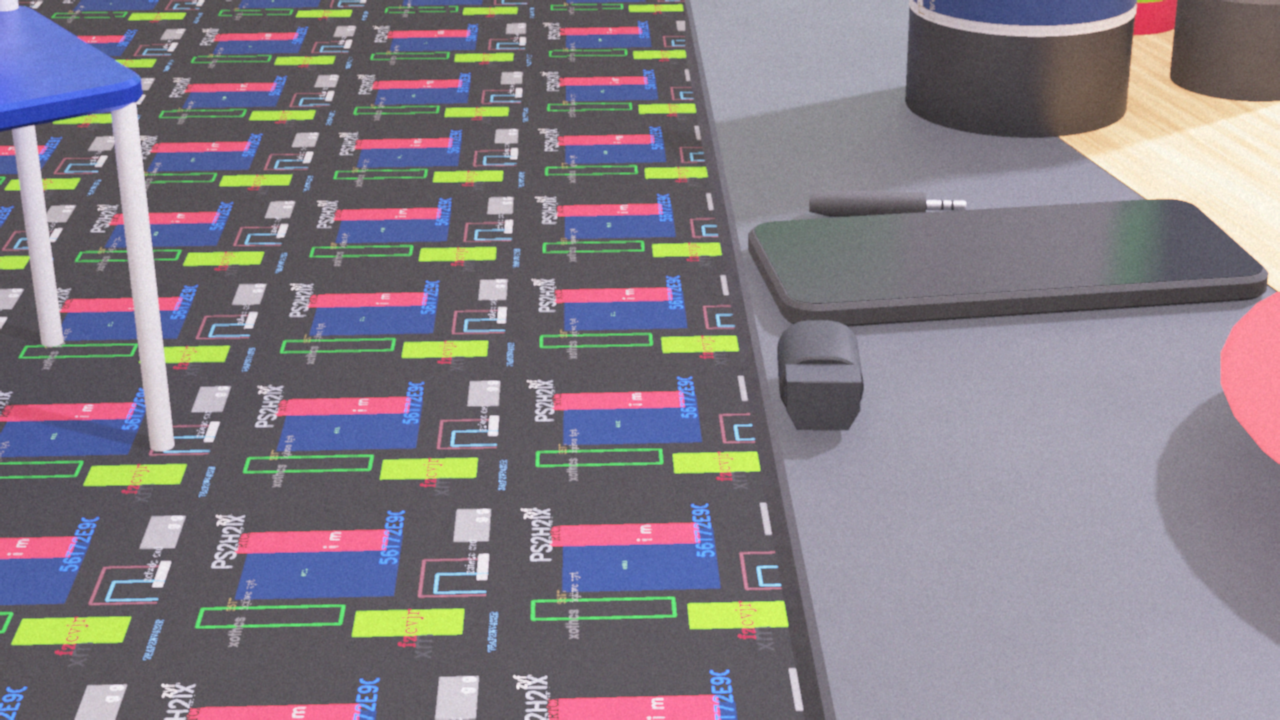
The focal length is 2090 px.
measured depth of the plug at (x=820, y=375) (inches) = 22.3
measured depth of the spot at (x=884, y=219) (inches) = 27.5
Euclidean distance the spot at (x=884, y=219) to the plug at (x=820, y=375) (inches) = 5.7
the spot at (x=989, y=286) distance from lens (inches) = 25.4
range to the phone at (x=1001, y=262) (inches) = 26.1
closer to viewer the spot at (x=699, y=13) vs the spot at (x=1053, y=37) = spot at (x=1053, y=37)
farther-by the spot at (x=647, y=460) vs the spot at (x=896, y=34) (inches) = 61.0
